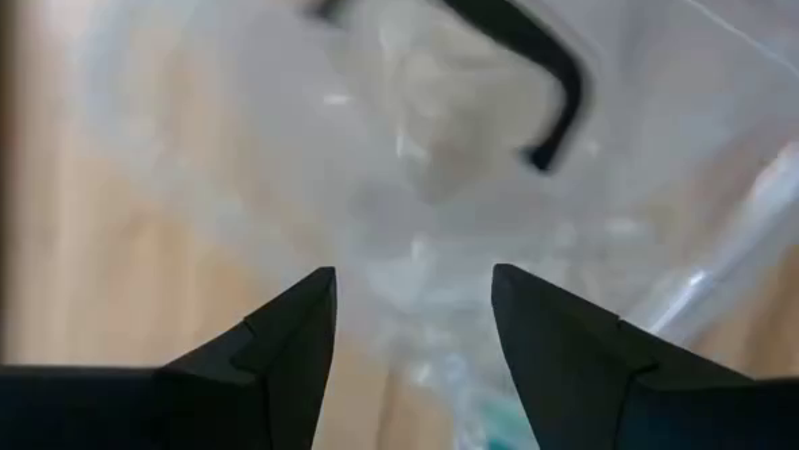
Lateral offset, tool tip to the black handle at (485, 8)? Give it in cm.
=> The off-center distance of the black handle at (485, 8) from the gripper centerline is 6.8 centimeters to the right.
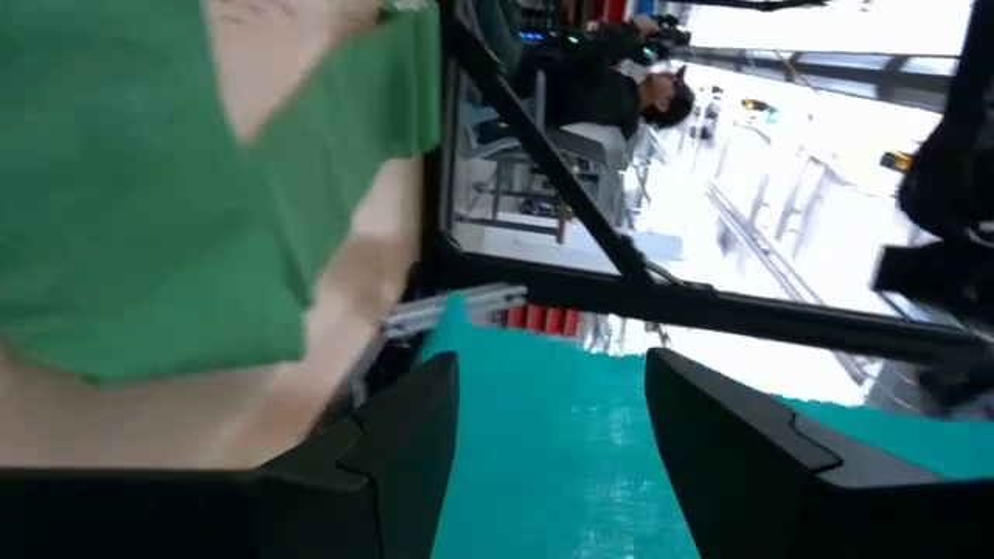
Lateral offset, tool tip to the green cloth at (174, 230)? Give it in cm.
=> The off-center distance of the green cloth at (174, 230) from the gripper centerline is 12.3 centimeters to the left.
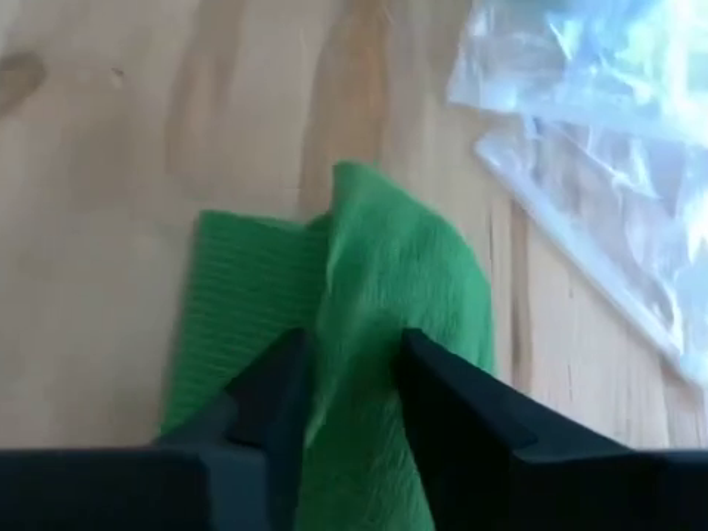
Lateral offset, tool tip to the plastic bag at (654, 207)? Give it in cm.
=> The off-center distance of the plastic bag at (654, 207) from the gripper centerline is 15.0 centimeters to the right.
